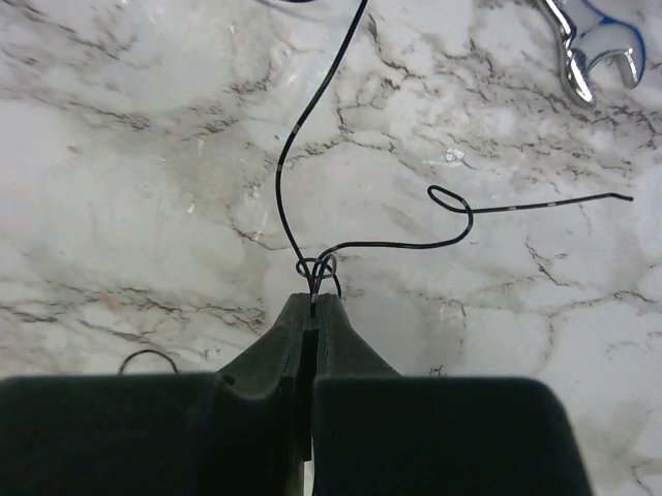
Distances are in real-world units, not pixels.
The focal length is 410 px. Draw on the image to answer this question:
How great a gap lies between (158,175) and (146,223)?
22 millimetres

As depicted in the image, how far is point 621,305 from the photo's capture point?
0.595 feet

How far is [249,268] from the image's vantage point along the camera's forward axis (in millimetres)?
177

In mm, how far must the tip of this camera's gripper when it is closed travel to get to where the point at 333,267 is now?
31

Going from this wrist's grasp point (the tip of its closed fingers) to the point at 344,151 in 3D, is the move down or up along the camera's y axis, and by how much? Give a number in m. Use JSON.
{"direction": "up", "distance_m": 0.060}

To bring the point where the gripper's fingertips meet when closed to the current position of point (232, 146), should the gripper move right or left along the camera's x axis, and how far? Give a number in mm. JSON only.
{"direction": "left", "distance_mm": 35}

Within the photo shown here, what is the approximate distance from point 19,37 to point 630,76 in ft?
0.77

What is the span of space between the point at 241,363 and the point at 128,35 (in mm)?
139

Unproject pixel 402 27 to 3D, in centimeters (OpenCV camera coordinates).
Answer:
(2.6, -8.4, 15.1)

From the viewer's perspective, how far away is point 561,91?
0.16m

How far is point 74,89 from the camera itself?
0.517 ft

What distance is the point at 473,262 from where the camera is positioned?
0.579ft

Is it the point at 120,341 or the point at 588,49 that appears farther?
the point at 120,341

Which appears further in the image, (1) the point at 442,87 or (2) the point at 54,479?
(1) the point at 442,87

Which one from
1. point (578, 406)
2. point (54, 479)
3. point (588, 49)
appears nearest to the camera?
point (54, 479)

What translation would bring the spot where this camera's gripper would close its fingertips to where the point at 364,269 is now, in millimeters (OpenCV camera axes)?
(19, -11, 28)

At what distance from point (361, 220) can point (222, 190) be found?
0.194 feet

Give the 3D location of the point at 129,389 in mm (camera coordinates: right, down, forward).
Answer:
(-17, 12, 34)

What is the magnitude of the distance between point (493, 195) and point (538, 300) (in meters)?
0.05

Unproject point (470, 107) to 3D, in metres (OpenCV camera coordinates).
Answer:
(0.054, -0.056, 0.159)

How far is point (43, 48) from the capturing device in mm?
154

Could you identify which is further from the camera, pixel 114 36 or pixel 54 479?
pixel 114 36

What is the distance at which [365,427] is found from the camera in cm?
3.1

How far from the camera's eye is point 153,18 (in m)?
0.15

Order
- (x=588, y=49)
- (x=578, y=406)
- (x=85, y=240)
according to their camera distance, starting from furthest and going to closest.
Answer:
(x=578, y=406)
(x=85, y=240)
(x=588, y=49)

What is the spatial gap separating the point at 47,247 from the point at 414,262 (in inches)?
6.31

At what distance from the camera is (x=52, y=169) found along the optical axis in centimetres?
16.6
